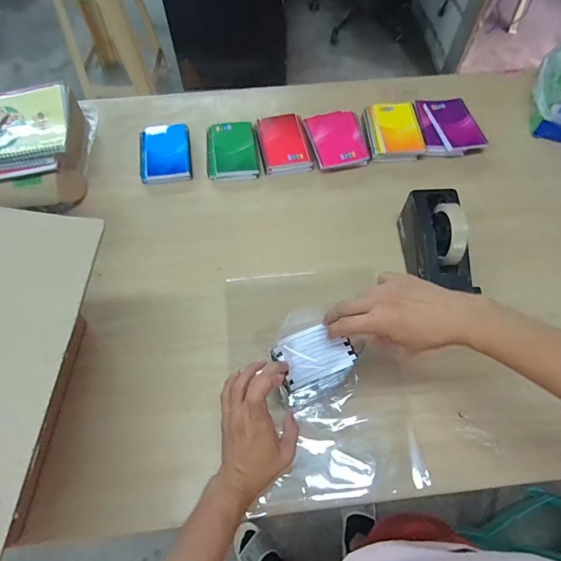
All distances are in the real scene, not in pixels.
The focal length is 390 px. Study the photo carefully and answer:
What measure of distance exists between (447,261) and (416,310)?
0.27 meters

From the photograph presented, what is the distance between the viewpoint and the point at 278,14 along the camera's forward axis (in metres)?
2.19

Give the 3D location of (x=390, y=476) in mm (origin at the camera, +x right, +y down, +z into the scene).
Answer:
(148, 265, 530)

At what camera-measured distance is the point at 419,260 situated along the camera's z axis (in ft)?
2.02

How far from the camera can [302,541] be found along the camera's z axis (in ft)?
4.14

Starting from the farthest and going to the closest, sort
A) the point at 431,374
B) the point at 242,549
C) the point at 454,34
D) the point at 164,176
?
the point at 454,34, the point at 242,549, the point at 164,176, the point at 431,374

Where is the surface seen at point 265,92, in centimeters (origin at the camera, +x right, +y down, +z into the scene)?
(-3.6, -43.5, 90.8)

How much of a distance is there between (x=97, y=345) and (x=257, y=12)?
224.4 cm

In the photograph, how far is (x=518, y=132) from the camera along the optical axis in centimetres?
82.9

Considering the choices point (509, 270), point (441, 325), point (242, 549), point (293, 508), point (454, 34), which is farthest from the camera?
point (454, 34)

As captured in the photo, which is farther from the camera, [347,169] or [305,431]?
[347,169]

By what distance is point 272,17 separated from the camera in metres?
2.18

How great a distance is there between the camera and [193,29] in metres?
2.25

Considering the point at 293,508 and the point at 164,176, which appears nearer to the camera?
the point at 293,508

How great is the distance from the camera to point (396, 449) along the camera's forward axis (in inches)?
21.65

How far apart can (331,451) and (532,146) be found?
732 millimetres

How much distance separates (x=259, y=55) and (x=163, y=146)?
1.92 meters

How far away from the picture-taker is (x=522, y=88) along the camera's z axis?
0.85 m

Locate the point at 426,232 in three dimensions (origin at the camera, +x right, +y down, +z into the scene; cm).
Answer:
(22.7, -7.5, 61.3)

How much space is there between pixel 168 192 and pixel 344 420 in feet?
1.70

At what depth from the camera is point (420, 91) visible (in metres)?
0.89

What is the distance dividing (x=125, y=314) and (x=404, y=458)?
0.48 metres

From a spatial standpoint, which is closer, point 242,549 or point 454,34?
point 242,549
